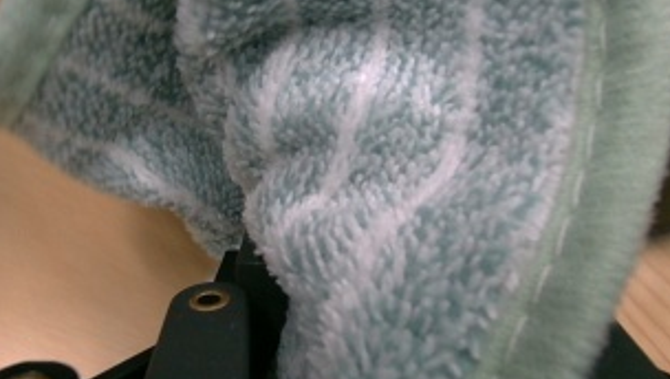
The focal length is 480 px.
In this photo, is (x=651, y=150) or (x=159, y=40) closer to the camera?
(x=651, y=150)

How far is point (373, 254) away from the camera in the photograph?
63mm

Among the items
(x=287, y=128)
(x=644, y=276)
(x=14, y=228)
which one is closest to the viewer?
(x=287, y=128)

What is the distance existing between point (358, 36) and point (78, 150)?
0.059 metres

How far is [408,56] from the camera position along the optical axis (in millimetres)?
67

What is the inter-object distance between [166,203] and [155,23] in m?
0.036

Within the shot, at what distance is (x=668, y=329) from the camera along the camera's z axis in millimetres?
140

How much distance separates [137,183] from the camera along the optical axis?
3.76 inches

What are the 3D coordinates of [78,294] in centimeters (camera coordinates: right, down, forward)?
(-6.5, 2.6, 11.7)

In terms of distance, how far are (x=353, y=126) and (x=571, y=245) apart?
3.2 cm

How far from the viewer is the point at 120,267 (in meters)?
0.122

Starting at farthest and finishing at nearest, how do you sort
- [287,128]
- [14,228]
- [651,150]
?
[14,228] → [287,128] → [651,150]

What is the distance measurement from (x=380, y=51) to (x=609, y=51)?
28mm

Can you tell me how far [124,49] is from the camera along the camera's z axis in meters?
0.084

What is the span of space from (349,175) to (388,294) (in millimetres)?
18

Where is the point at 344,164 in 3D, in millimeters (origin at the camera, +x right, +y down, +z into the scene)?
(1, -4, 70)

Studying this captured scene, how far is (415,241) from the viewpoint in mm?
60

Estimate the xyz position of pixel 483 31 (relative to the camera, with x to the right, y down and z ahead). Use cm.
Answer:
(1.9, -2.0, 6.2)

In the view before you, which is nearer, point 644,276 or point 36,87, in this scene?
point 36,87

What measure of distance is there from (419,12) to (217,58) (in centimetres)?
3.4

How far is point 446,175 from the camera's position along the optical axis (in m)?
0.062

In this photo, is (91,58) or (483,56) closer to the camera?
(483,56)

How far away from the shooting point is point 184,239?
130 mm
